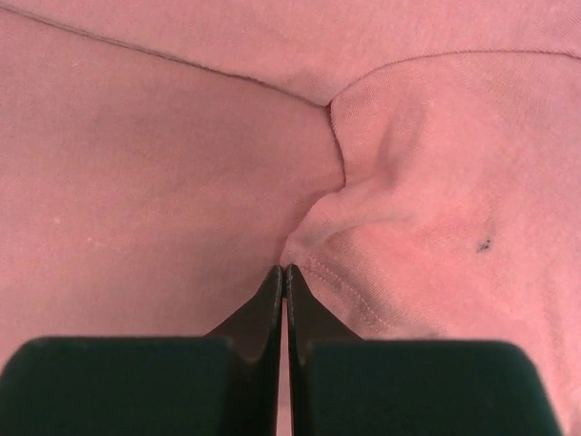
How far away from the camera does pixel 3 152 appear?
0.135 metres

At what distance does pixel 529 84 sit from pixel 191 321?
6.34 inches

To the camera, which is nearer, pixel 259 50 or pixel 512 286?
pixel 259 50

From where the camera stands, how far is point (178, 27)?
0.126m

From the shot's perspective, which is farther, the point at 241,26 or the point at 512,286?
the point at 512,286

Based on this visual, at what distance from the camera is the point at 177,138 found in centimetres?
13.8

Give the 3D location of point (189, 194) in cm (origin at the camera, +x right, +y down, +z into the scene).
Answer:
(-3.9, -0.9, 14.4)

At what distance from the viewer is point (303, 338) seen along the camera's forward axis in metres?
0.078

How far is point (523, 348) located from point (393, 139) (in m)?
0.111

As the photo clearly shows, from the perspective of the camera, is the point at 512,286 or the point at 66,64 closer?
the point at 66,64

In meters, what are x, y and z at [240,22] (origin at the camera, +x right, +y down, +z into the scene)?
(-0.017, -0.066, 0.127)

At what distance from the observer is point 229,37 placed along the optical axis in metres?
0.128

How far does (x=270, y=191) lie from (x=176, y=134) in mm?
40

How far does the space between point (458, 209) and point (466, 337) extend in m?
0.054

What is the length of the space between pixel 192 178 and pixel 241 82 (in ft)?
0.131

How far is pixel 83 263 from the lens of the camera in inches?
5.82

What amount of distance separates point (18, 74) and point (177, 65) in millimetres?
55

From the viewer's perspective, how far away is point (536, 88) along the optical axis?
0.458 ft

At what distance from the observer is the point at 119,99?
0.439 ft

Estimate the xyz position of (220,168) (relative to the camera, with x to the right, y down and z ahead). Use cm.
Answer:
(-2.6, -1.9, 14.2)

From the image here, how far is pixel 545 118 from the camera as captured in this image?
0.467 feet
